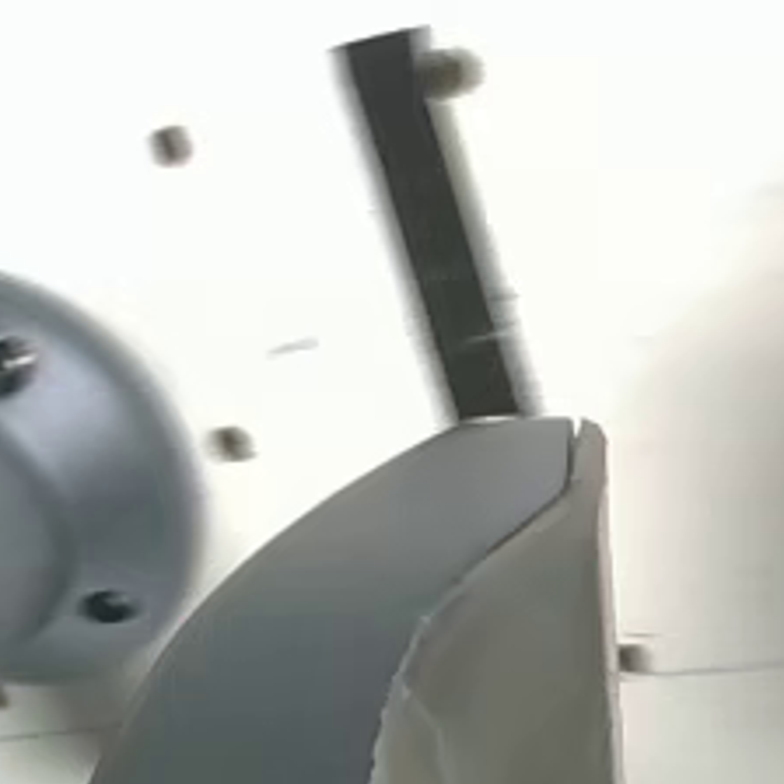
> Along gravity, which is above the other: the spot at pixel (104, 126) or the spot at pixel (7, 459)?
the spot at pixel (7, 459)
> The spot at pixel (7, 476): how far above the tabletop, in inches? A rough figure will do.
approx. 1in
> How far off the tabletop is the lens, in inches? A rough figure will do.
approx. 11in
